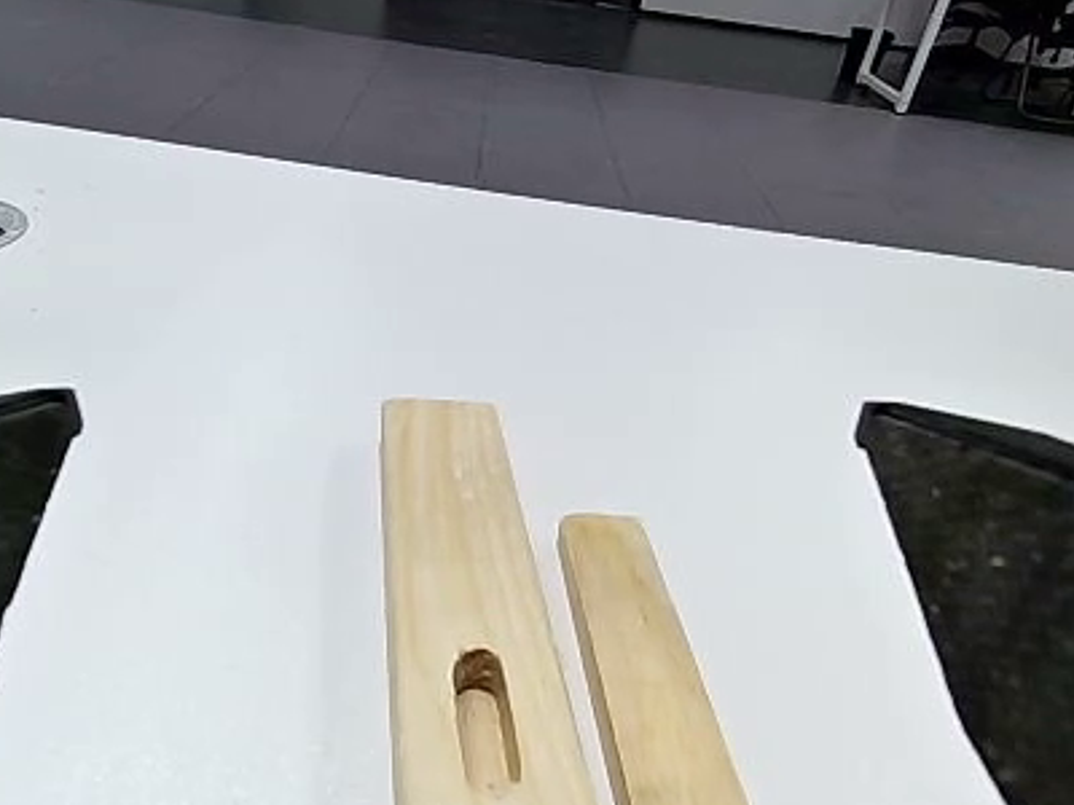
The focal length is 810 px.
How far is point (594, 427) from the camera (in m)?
0.283
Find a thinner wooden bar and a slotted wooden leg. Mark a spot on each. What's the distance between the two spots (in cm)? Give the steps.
Thinner wooden bar: at (664, 739), depth: about 17.0 cm
Slotted wooden leg: at (479, 739), depth: about 16.1 cm
Offset across the image: about 3.9 cm
Depth offset = 17.0 - 16.1 = 0.9 cm
Straight-line distance = sqrt(offset across the image^2 + depth offset^2) = sqrt(3.9^2 + 0.9^2) = 4.0 cm
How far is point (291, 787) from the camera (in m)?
0.162
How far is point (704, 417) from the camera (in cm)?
30.1
